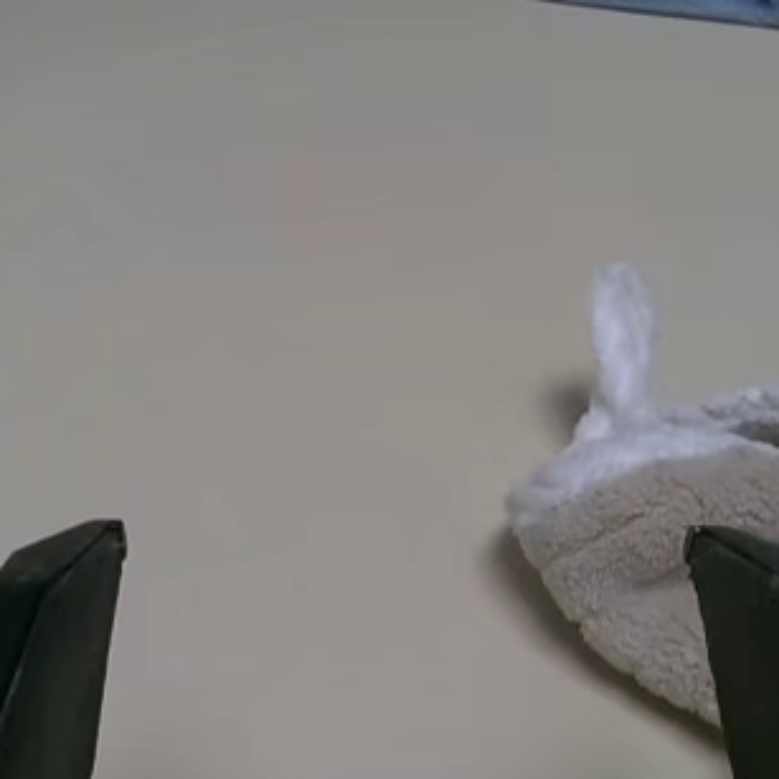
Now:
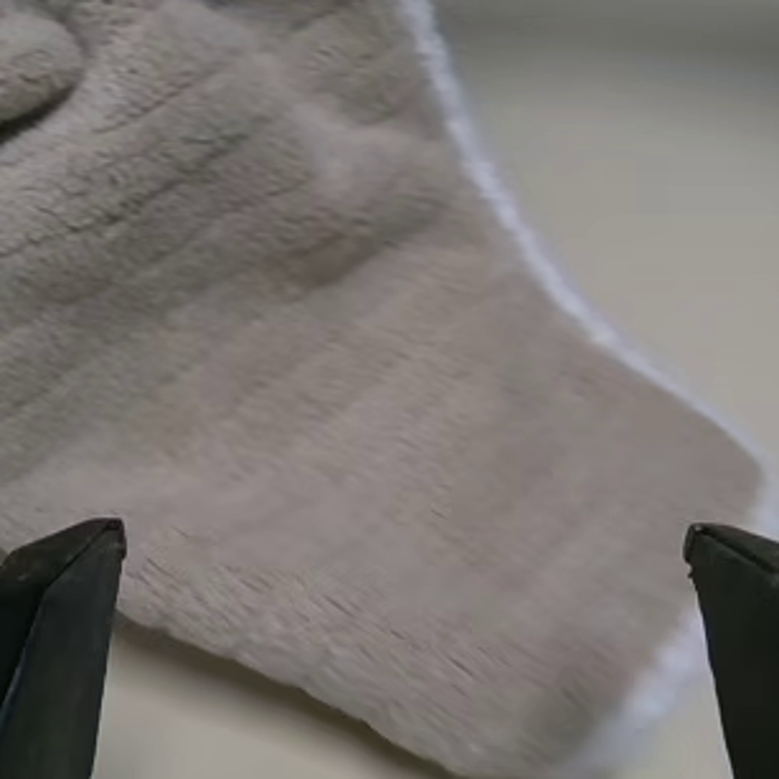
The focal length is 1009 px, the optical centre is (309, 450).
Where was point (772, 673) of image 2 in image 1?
on the gripper
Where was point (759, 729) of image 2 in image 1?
on the gripper
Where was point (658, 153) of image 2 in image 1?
out of view
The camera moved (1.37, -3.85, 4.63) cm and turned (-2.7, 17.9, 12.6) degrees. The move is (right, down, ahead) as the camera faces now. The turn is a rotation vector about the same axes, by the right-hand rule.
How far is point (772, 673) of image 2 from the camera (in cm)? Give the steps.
Same point in image 1: it moves with the camera, so can't triangulate
Depth ≈ 9.9 cm
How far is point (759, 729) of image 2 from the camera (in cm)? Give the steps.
Same point in image 1: it moves with the camera, so can't triangulate
Depth ≈ 10.1 cm
